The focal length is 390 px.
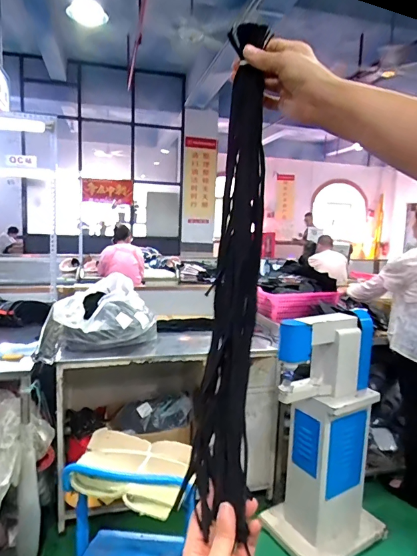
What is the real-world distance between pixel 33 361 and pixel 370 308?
1.657 meters

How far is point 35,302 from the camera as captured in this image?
2.021 m

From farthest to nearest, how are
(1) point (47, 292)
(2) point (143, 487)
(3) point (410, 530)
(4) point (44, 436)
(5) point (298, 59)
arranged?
(1) point (47, 292) > (3) point (410, 530) > (4) point (44, 436) > (2) point (143, 487) > (5) point (298, 59)

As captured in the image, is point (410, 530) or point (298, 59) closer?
point (298, 59)

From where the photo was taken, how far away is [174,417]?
74.68 inches

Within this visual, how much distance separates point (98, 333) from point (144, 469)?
614 mm

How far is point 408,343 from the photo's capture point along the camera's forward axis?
186.2 centimetres

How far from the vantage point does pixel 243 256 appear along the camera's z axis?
468 millimetres

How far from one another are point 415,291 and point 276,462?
3.458 ft

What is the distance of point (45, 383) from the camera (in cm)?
153.5

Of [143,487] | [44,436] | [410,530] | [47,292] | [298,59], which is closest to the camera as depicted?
[298,59]

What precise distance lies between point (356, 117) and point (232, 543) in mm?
448

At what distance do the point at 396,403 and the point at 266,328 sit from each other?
1031mm

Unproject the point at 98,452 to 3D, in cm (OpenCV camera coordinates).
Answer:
(-35.8, 57.0, 126.9)

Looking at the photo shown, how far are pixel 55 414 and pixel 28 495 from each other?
0.296 m

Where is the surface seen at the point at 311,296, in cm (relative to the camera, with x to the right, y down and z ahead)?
(55.5, 9.9, 209.1)

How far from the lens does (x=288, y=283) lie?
2131 mm

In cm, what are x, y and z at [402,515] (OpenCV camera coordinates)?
(90.0, 110.4, 180.3)

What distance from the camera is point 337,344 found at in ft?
5.135

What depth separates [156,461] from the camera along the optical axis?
1.258 metres

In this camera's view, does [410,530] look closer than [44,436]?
No

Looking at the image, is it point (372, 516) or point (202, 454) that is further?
point (372, 516)

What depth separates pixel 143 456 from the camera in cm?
129.2
